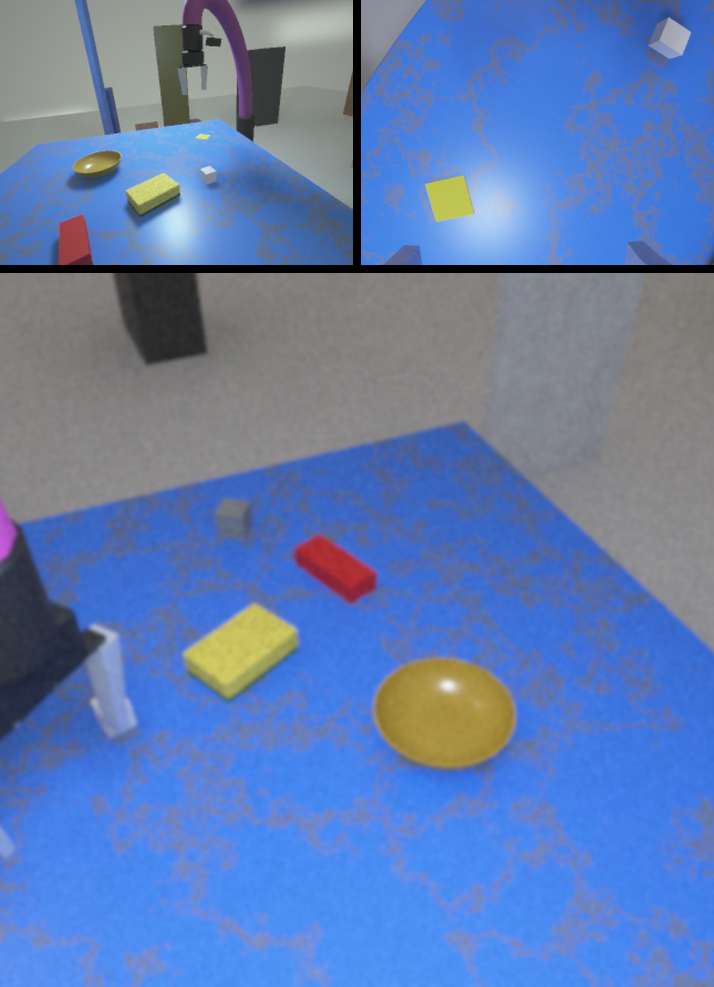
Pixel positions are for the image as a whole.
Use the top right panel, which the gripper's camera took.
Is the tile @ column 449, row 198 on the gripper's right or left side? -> left
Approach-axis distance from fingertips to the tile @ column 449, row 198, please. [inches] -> 8.0
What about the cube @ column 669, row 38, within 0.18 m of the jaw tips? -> No.
